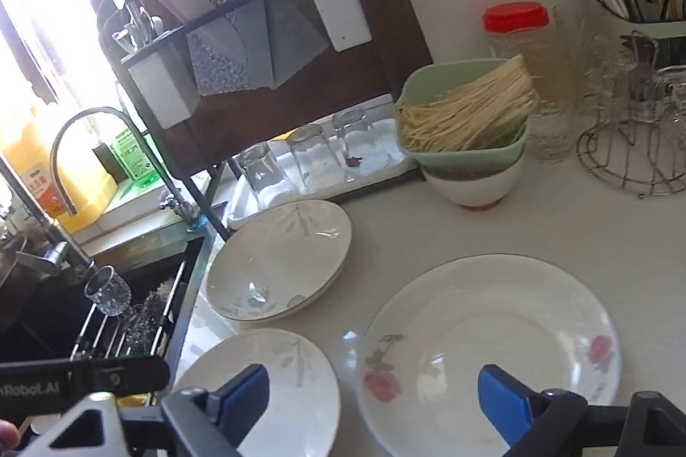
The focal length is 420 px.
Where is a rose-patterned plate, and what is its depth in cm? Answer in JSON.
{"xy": [516, 312], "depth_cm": 34.1}
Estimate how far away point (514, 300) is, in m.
0.344
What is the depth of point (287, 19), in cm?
39.2
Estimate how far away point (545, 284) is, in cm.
32.8
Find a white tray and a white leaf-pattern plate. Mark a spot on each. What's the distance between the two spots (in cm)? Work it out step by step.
White tray: pixel (242, 205), depth ≈ 60.2 cm
White leaf-pattern plate: pixel (289, 254), depth ≈ 50.4 cm
Difference across the image ≈ 12.1 cm
Depth difference = 60.2 - 50.4 = 9.8 cm
Total distance = sqrt(difference across the image^2 + depth difference^2) = sqrt(12.1^2 + 9.8^2) = 15.6 cm
